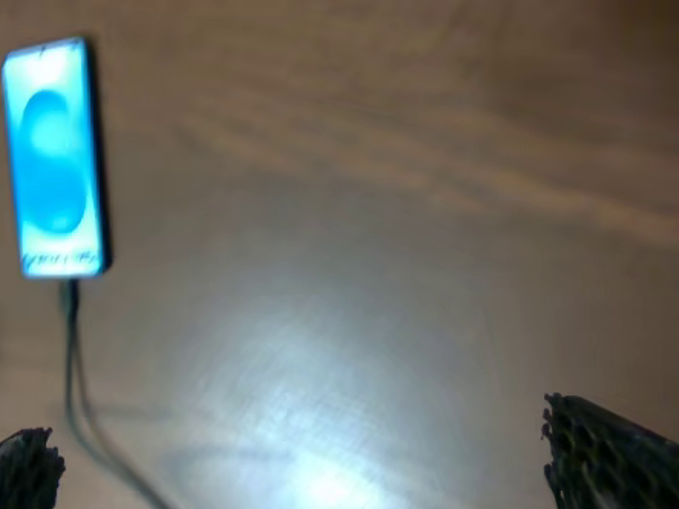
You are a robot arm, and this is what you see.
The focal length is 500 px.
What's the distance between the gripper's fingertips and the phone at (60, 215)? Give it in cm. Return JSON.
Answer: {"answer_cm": 30.4}
